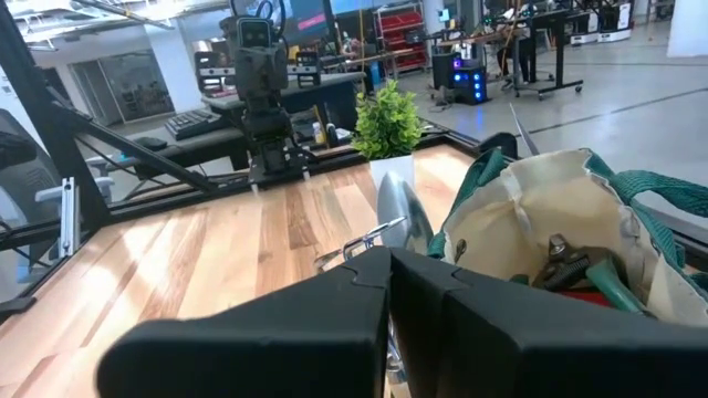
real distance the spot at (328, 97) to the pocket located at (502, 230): 97.7 cm
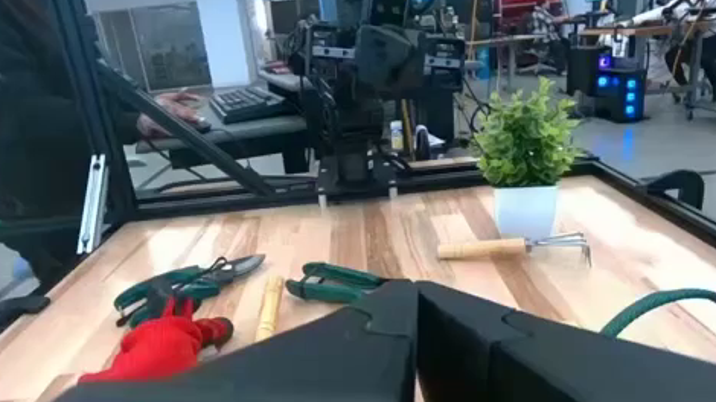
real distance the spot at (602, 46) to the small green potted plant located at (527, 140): 481.2 cm
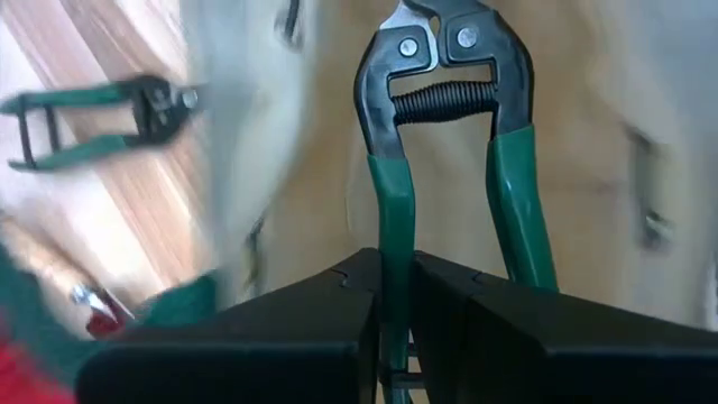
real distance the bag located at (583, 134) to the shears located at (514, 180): 12.7 cm
